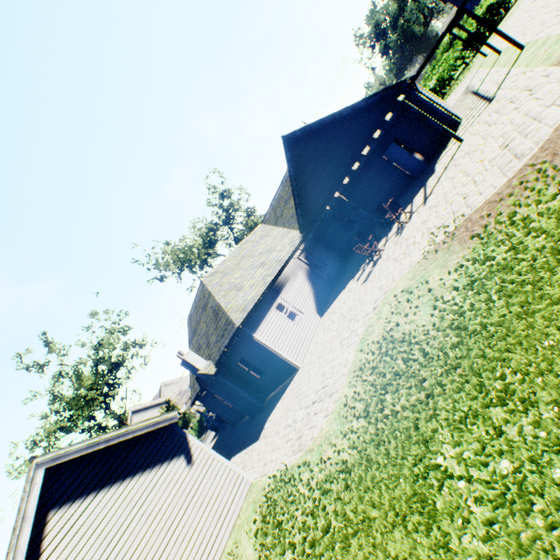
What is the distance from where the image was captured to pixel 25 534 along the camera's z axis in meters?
6.48

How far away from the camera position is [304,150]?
17.3 m

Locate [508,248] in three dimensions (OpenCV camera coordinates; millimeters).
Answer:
(3945, -551, 4828)

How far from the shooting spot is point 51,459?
741 cm

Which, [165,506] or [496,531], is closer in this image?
[496,531]

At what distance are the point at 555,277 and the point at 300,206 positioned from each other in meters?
16.8

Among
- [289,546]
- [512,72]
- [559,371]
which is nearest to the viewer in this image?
[559,371]

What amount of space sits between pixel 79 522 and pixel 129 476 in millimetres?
1360

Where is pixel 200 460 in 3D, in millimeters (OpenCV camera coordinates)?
(-2598, 5929, 9188)

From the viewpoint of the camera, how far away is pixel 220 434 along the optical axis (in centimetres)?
2392

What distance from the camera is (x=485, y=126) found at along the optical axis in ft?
33.1

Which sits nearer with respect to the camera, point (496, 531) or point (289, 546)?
point (496, 531)

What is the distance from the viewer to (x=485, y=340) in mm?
3980

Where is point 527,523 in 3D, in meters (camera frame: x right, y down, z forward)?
(2.13, 2.10, 2.41)

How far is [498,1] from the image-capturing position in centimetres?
2297

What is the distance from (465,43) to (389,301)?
21806mm

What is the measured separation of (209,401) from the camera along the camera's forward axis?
19.2 m

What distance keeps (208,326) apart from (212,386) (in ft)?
11.5

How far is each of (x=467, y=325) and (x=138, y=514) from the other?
9.66 m

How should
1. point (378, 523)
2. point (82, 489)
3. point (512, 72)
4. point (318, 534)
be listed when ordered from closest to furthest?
1. point (378, 523)
2. point (318, 534)
3. point (82, 489)
4. point (512, 72)

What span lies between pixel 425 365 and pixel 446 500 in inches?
84.6

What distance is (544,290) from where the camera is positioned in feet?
11.9

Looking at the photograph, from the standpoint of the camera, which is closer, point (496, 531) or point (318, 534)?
point (496, 531)
